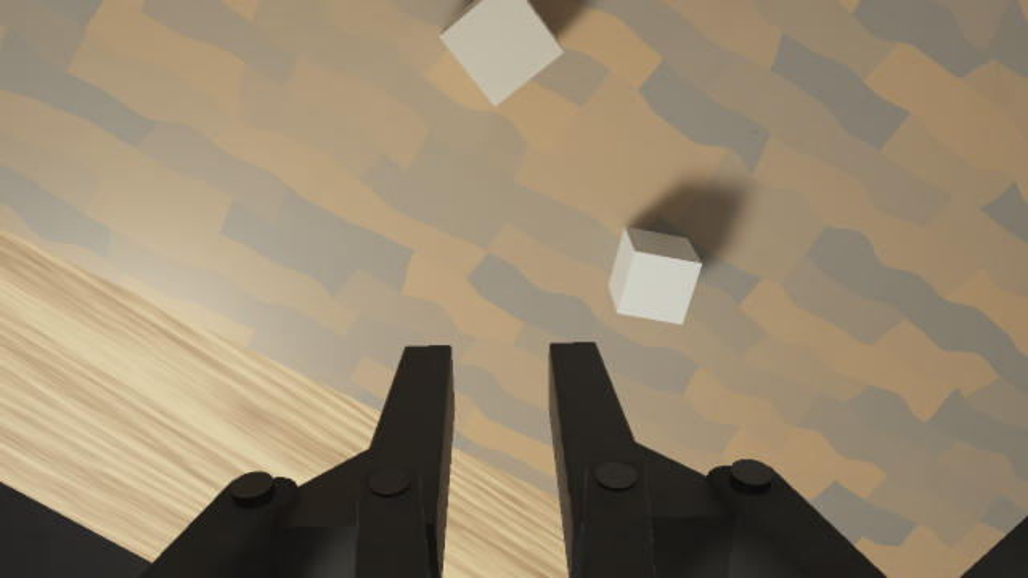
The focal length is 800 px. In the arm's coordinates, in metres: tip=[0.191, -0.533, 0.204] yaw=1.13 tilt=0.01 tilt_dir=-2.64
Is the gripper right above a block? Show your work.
Block: pixel (500, 45)
Going straight down, the gripper lands at: (499, 95)
Error right in the picture ≈ 0.002 m
Error up in the picture ≈ 0.020 m
Picture right, in the arm's axes = (cos(yaw), sin(yaw)) = (cos(1.13), sin(1.13)) = (0.427, 0.904)
Picture up, in the arm's axes = (-sin(yaw), cos(yaw)) = (-0.904, 0.427)
Move = error right · picture right + error up · picture up = 0.002 · (0.427, 0.904) + 0.020 · (-0.904, 0.427) = (-0.017, 0.010) m
New position = tip + move = (0.191, -0.533) + (-0.017, 0.010) = (0.174, -0.523) m
Distance to move = √((-0.017)² + 0.010²) = 0.01972 m
Lined up (within 0.02 m)? 0.01972 < 0.02, so yes
